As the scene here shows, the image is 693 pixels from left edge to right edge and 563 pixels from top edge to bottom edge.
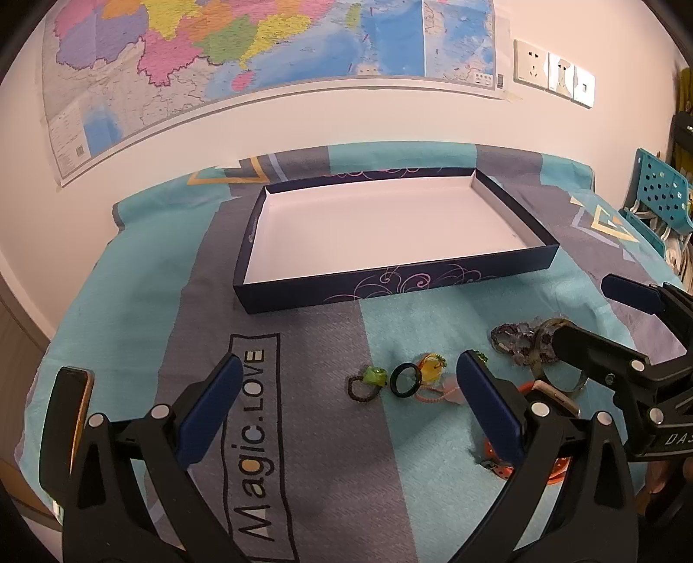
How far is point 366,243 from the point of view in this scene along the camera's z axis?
259mm

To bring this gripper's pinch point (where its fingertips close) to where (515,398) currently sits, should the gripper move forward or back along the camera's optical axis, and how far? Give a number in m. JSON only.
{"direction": "back", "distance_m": 0.059}

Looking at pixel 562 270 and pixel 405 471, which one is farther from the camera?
pixel 562 270

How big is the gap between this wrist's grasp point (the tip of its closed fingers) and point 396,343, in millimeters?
60

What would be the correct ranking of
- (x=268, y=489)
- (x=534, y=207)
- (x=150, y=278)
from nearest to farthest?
(x=268, y=489) < (x=150, y=278) < (x=534, y=207)

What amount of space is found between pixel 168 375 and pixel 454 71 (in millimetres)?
529

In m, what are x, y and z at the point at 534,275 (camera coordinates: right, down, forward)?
(0.181, -0.004, 0.214)

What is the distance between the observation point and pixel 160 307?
0.698ft

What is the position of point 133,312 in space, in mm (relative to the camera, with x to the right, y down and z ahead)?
(-225, 35, 209)

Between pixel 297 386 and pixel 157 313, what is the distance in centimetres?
16.3

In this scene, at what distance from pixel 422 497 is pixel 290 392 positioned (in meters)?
0.10

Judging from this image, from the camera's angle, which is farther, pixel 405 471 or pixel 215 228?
pixel 215 228

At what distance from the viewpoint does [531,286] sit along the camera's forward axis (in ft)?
0.67

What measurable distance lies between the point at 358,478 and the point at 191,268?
0.25 meters

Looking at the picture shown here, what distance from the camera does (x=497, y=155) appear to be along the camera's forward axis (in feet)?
1.27

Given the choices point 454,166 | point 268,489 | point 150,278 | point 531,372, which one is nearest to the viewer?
point 268,489

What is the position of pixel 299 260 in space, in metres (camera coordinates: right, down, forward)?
(-0.046, -0.017, 0.246)

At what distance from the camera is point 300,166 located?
1.254 ft

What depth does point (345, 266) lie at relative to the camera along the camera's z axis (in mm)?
237

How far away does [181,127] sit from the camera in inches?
12.53

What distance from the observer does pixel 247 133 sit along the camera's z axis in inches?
13.82

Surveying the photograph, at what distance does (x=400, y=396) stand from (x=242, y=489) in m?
0.11

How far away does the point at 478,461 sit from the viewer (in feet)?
0.37

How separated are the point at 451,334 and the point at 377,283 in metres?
0.07

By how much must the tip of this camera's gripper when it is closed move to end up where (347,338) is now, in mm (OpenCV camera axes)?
(-1, 7, 55)

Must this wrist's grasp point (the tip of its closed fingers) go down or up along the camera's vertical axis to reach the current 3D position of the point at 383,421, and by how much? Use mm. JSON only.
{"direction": "down", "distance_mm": 49}

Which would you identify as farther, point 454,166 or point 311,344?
point 454,166
